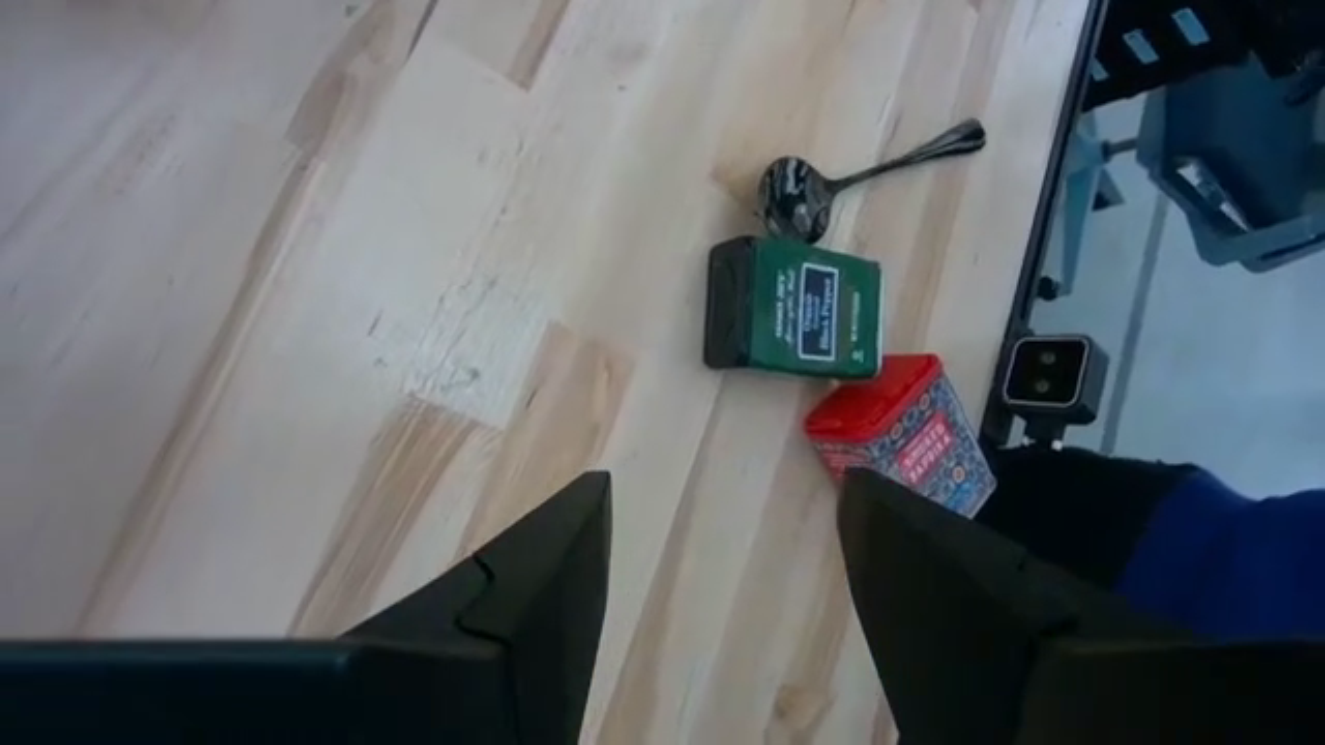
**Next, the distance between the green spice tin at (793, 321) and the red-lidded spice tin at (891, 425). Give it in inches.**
2.6 in

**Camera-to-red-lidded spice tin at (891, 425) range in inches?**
12.0 in

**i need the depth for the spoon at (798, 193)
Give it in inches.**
12.5 in

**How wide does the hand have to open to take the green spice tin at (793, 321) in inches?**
2.3 in

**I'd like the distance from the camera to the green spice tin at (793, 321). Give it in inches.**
11.8 in

